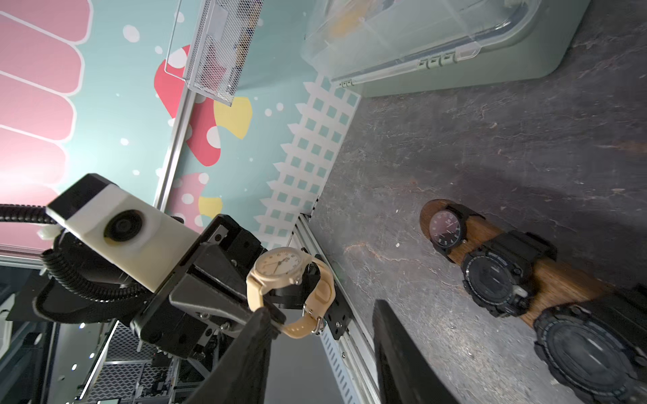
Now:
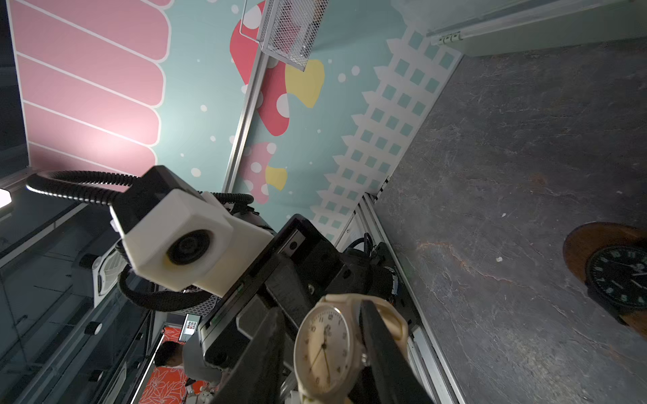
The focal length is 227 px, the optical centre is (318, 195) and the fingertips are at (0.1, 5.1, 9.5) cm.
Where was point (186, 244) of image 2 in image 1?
[121, 224]
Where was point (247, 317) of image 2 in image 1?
[179, 291]
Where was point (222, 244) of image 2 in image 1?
[152, 226]
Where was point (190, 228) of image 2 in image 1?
[125, 208]
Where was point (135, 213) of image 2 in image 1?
[74, 205]
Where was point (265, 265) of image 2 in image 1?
[193, 254]
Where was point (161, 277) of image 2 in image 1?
[102, 247]
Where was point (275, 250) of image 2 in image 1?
[201, 243]
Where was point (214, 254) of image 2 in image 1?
[146, 234]
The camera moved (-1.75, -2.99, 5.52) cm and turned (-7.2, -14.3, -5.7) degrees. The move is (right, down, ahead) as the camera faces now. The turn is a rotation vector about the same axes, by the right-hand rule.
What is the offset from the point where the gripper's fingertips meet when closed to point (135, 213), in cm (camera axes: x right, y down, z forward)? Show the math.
Same point in image 1: (74, 205)
Lens distortion: small
Without the rotation = (74, 205) rotated by (7.2, 14.3, 5.7) degrees = (172, 160)
Parallax in y = 160 - 213 = -53 px
Pixels from centre = 160 - 195 = -35 px
Depth = (focal length · move down - pixels from centre · move ahead) / parallax = (227 · (-2.99) - (-35) · 5.52) / (-53) = (-678.73 - (-193.2)) / (-53) = -485.53 / (-53) = 9.2 cm
Right of the camera = (x - centre x) · depth / focal length = (135 - 318) · 9.2 / 227 = -7.4 cm
Down from the camera = (y - centre y) · depth / focal length = (213 - 195) · 9.2 / 227 = 0.7 cm
From the fingertips = (right, down, depth) - fingertips = (-7.4, 0.7, 9.2) - (0.1, 5.1, 9.5) = (-7.5, -4.4, -0.3) cm
Between the fingers? no
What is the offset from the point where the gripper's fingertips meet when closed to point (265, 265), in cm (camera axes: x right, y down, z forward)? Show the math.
Same point in image 1: (193, 254)
Lens distortion: small
Without the rotation = (193, 254) rotated by (7.2, 14.3, 5.7) degrees = (258, 212)
Parallax in y = 212 - 265 = -53 px
Pixels from centre = 212 - 195 = 17 px
Depth = (focal length · move down - pixels from centre · move ahead) / parallax = (227 · (-2.99) - 17 · 5.52) / (-53) = (-678.73 - 93.84) / (-53) = -772.57 / (-53) = 14.6 cm
Right of the camera ≈ -3.4 cm
Down from the camera ≈ 4.2 cm
From the fingertips = (right, down, depth) - fingertips = (-3.4, 4.2, 14.6) - (0.1, 5.1, 9.5) = (-3.5, -0.9, 5.1) cm
Between the fingers? no
